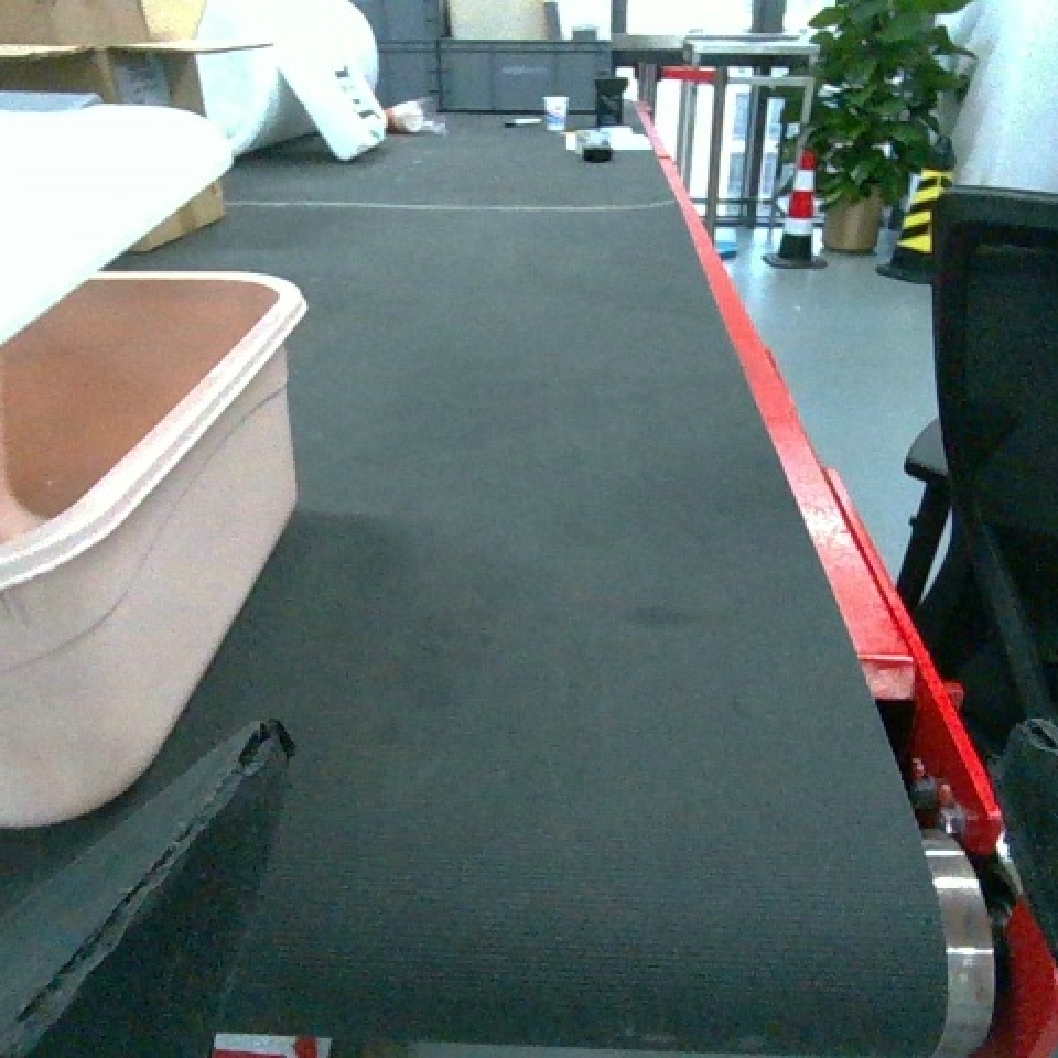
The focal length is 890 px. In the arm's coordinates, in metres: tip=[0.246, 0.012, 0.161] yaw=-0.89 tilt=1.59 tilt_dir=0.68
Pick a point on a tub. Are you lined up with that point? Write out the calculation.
Tub: at (60, 596)
Going straight down, the gripper lands: below the picture
Offset right in the picture ≈ -0.176 m
Offset up in the picture ≈ 0.168 m
Picture right, in the arm's axes = (cos(yaw), sin(yaw)) = (cos(-0.89), sin(-0.89)) = (0.629, -0.777)
Picture up, in the arm's axes = (-sin(yaw), cos(yaw)) = (0.777, 0.629)
Move = offset right · picture right + offset up · picture up = -0.176 · (0.629, -0.777) + 0.168 · (0.777, 0.629) = (0.020, 0.242) m
Goal = tip + move = (0.246, 0.012) + (0.020, 0.242) = (0.266, 0.254) m
Distance to move = √(0.020² + 0.242²) = 0.243 m
Lined up (within 0.02 m)? 0.243 ≥ 0.02, so no
